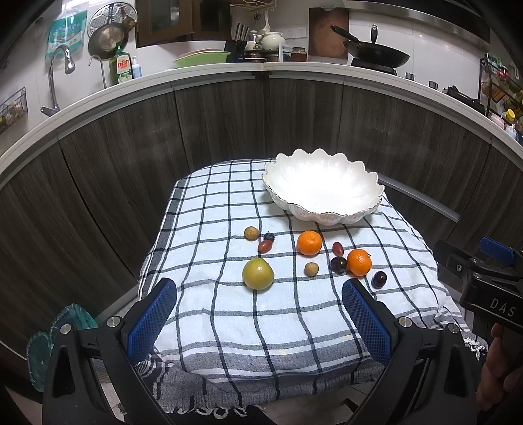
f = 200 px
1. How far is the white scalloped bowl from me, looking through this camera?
47.7 centimetres
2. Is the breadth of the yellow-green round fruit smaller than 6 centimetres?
Yes
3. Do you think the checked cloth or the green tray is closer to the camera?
The checked cloth
